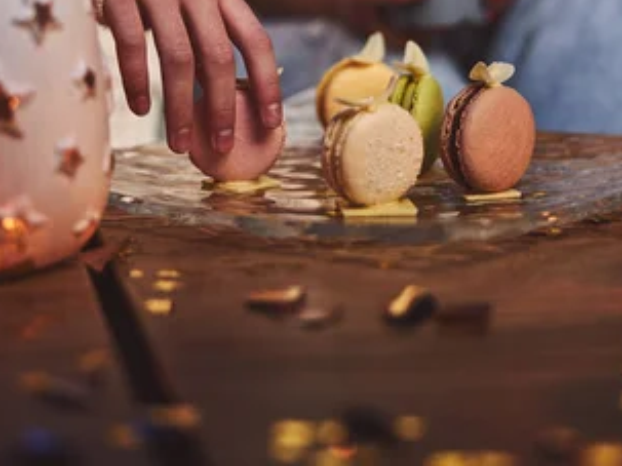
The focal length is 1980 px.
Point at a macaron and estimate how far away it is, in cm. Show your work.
Pixel: (419, 99)
Edge pixels: (409, 42), (434, 163)
Apparent size = sqrt((434 - 409)^2 + (163 - 42)^2) = 124 px
Physical size ≈ 5.0 cm
Distance = focal length * physical size / apparent size = 1980 * 5.0 / 124 = 79.8 cm
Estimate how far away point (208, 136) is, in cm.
76.7
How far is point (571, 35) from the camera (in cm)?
114.1
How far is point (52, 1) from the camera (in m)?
0.67
